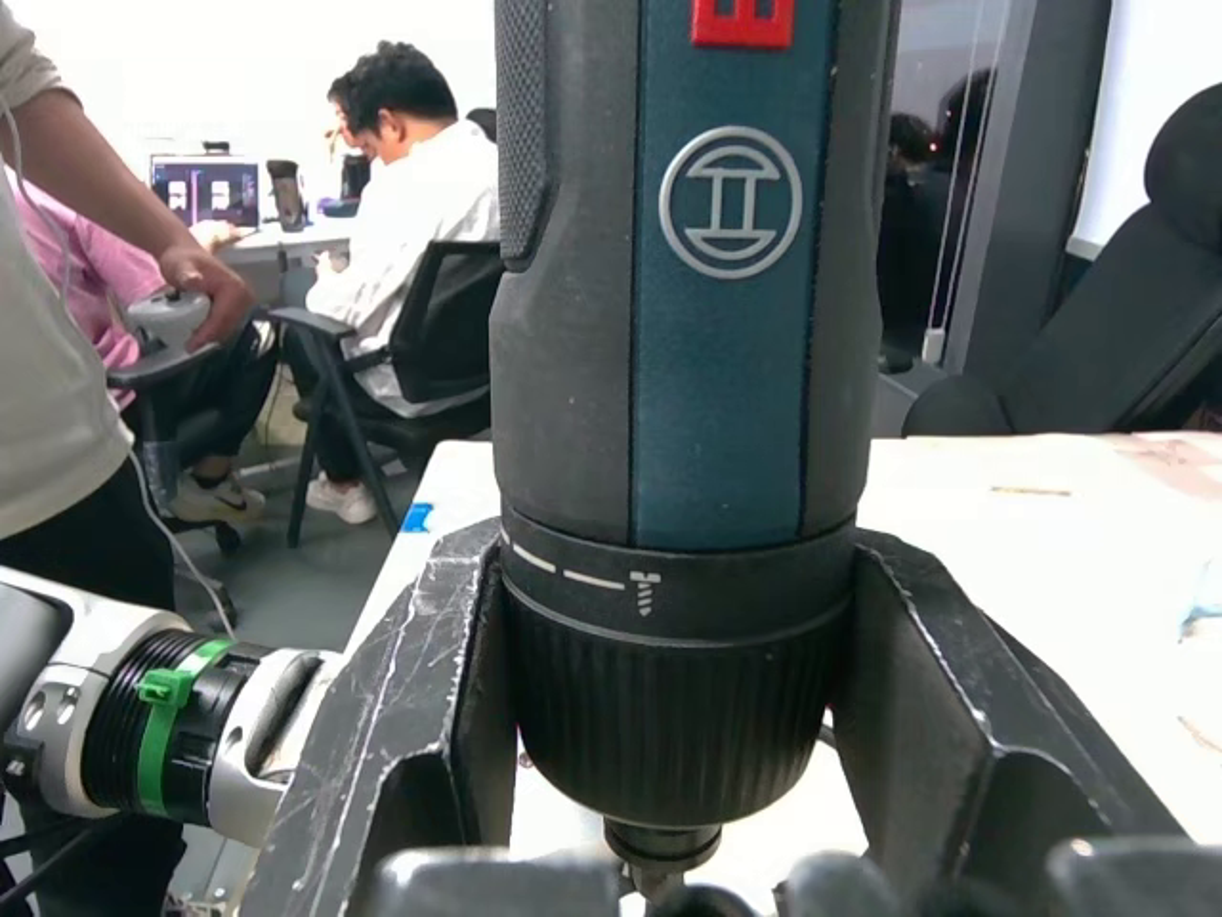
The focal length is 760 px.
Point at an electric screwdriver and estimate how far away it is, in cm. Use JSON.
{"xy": [684, 333], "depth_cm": 6.6}
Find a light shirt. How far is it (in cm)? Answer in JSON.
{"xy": [65, 440], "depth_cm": 65.2}
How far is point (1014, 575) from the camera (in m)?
0.45
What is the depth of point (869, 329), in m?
0.07
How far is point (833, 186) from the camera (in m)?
0.07
